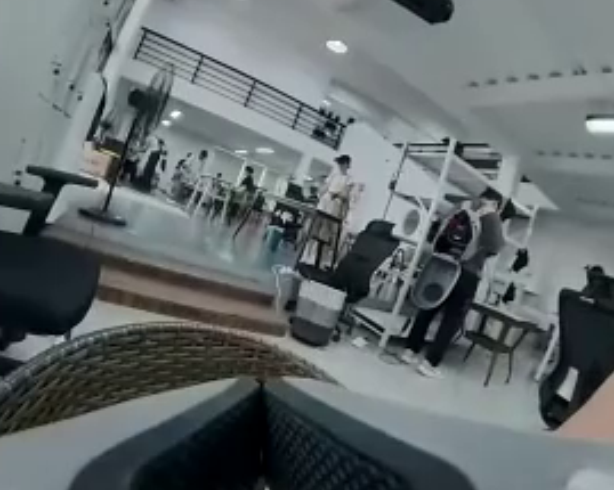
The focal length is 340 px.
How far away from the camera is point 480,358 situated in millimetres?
3928

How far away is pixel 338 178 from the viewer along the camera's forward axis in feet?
13.791

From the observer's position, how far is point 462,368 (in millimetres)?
3326

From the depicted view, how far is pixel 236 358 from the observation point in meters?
0.441

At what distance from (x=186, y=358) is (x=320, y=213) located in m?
3.514

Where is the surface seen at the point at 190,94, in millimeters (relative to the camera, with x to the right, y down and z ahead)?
(-1719, -2265, 4663)

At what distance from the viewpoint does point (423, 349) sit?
3.018m

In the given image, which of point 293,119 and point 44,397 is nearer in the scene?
point 44,397

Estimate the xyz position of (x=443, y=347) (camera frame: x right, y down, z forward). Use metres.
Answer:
(1.138, 0.855, 2.790)

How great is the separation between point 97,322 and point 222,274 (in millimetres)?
1239

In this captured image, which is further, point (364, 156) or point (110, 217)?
point (364, 156)

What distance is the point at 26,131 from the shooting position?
988 millimetres

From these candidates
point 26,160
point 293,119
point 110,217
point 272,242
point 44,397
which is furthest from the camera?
point 293,119

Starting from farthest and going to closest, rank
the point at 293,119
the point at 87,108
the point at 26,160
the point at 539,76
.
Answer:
the point at 293,119 > the point at 539,76 > the point at 87,108 > the point at 26,160

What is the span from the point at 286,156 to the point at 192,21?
2.620 meters

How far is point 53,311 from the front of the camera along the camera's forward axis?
2.062ft

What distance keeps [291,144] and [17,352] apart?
192.35 inches

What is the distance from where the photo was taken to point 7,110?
2.965 feet

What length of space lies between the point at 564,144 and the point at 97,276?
4968mm

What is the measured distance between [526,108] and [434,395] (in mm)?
3084

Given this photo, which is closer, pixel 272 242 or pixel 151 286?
pixel 151 286

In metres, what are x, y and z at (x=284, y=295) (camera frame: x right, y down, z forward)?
(-0.189, 0.429, 2.925)

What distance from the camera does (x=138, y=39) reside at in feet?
15.484
